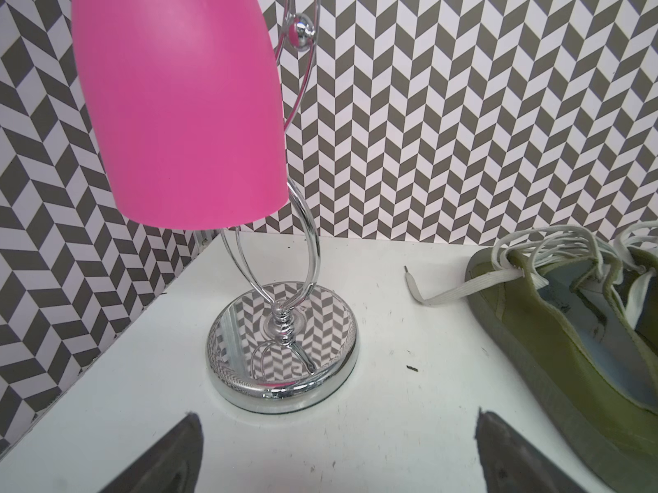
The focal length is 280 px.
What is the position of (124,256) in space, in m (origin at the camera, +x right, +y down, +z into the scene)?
(-0.281, 0.013, 0.365)

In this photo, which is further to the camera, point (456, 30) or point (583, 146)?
point (583, 146)

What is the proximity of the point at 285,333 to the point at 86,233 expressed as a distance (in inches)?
10.41

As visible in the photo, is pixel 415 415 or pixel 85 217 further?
pixel 85 217

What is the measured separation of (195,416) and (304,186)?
1.401ft

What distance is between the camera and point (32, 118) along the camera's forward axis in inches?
10.34

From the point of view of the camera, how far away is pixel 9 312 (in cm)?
24.2

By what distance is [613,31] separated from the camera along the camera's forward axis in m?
0.368

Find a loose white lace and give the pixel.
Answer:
[458, 291]

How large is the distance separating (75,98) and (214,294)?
262mm

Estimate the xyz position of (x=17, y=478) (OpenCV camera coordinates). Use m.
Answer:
(-0.223, 0.154, 0.181)

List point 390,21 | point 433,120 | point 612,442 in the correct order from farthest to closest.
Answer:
point 433,120
point 390,21
point 612,442

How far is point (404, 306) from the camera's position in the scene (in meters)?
0.330

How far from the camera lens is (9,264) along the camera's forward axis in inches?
9.54

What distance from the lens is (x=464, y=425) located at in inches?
8.48

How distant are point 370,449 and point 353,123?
393mm

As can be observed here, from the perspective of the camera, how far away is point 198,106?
105mm

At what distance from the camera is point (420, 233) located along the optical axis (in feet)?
1.647
